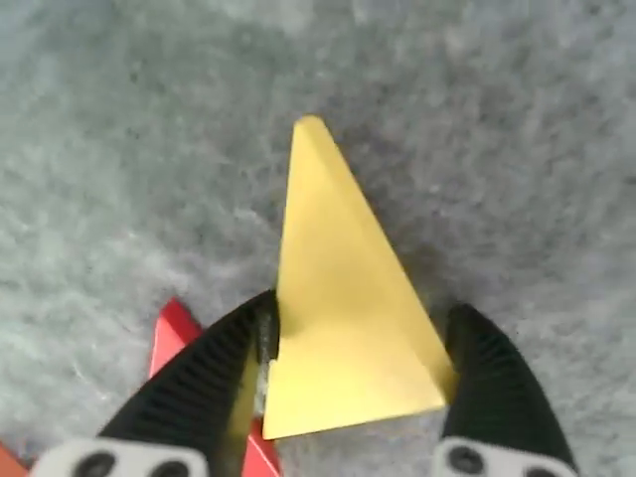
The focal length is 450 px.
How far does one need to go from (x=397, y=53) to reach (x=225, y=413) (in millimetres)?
81

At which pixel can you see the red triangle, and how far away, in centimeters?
(174,333), 12.4 centimeters

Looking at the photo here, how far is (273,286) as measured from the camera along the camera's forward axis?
0.122 m

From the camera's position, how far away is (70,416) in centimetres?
15.2

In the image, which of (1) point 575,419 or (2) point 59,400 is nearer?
(1) point 575,419

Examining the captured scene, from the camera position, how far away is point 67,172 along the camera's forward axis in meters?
0.115

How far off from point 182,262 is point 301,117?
0.167 ft

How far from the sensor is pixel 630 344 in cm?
11.6

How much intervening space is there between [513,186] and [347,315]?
0.159 feet

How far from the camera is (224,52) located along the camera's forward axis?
0.099 m

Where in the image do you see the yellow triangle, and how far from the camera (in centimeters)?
(338,278), 10.4 centimeters

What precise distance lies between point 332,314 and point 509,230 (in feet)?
0.153

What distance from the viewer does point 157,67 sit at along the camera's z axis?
4.02 inches

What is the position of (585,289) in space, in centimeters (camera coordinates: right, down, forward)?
(6.7, 1.4, 11.2)

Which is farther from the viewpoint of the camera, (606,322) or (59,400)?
(59,400)

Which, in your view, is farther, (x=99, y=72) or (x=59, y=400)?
(x=59, y=400)

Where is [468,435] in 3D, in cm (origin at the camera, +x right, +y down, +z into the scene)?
(2.7, 3.5, 7.9)

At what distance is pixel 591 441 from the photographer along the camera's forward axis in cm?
13.1

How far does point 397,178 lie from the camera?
10.6 centimetres
